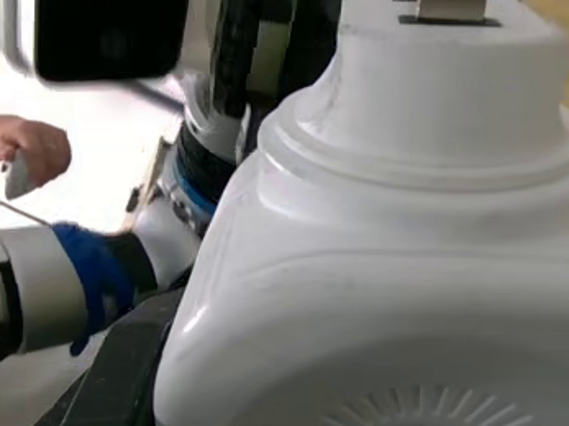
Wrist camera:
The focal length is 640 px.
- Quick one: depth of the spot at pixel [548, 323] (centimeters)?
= 5.7
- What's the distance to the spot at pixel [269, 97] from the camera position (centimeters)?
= 17.3
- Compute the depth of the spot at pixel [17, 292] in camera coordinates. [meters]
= 0.323
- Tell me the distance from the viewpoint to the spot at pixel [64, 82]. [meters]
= 0.166
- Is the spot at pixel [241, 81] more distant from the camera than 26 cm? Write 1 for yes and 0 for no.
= 0
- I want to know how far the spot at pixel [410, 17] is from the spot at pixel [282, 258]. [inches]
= 1.1
